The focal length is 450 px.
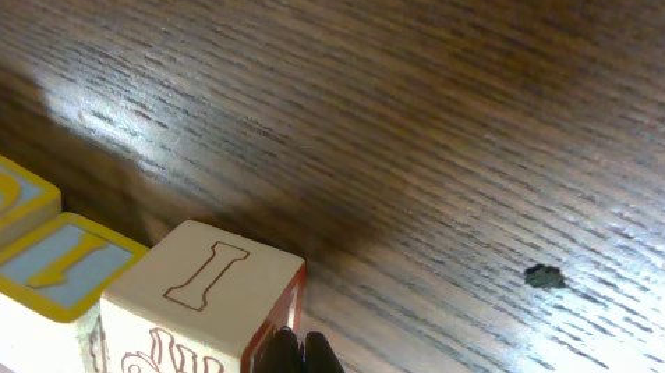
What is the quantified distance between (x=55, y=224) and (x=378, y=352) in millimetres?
87

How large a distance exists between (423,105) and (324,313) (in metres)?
0.055

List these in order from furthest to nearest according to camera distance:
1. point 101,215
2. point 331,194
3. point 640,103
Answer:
point 101,215 → point 331,194 → point 640,103

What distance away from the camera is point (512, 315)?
0.291 feet

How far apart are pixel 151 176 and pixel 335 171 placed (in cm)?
4.7

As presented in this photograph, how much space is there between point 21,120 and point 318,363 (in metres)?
0.098

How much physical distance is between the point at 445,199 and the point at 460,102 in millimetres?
18

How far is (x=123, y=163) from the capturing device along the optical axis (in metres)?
0.106

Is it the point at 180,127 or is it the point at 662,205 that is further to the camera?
the point at 180,127

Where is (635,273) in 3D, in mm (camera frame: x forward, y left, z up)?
(78, -49, -14)

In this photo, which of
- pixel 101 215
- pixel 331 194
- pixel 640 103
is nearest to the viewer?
pixel 640 103

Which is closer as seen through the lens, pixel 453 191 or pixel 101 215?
pixel 453 191

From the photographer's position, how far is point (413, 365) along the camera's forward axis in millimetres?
103

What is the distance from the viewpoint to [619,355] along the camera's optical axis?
85mm

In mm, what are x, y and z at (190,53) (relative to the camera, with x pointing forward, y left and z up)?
(86, 28, 26)

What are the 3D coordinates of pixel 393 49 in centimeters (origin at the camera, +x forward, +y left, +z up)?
(7.4, -1.0, 2.2)

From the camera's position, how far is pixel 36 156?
11.5cm

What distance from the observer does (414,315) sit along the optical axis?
0.096m

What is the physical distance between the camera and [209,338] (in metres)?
0.077

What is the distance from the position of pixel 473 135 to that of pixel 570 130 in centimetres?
1.4

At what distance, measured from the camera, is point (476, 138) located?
3.00 inches

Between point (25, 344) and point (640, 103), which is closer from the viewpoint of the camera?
point (640, 103)

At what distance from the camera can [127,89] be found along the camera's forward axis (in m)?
0.095
